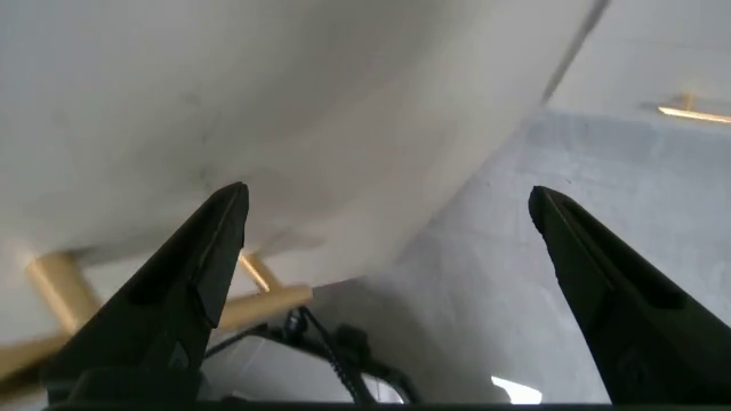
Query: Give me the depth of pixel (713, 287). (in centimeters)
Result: About 61.6 cm.
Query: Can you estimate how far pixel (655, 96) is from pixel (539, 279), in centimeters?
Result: About 34.2 cm.
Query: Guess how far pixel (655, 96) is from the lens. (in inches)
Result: About 20.0 in.
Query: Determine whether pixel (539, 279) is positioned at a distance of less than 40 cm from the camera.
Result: No.
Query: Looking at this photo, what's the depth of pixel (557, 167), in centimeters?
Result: About 69.9 cm.
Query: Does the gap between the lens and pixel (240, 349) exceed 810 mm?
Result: No.
